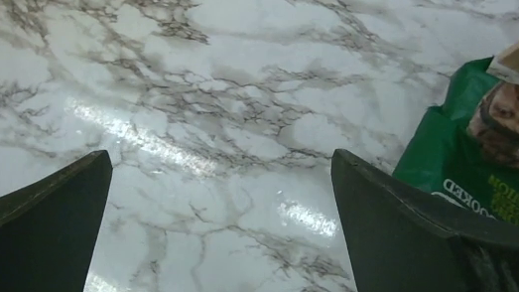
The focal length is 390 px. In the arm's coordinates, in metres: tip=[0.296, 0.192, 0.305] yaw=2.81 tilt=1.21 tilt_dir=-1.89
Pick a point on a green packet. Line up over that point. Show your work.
Green packet: pixel (477, 154)
Spot straight below the gripper: (235, 217)
Error right in the image ≈ 0.245 m
Error up in the image ≈ 0.054 m
Image right, in the arm's axes = (cos(yaw), sin(yaw)) = (cos(2.81), sin(2.81)) = (-0.946, 0.326)
Image up, in the arm's axes = (-sin(yaw), cos(yaw)) = (-0.326, -0.946)
Move = error right × image right + error up × image up = 0.245 × (-0.946, 0.326) + 0.054 × (-0.326, -0.946) = (-0.249, 0.029) m
Target = tip + move = (0.296, 0.192) + (-0.249, 0.029) = (0.047, 0.221) m
Distance to move = √((-0.249)² + 0.029²) = 0.251 m
Lined up before the move (within 0.02 m)? 0.251 ≥ 0.02, so no
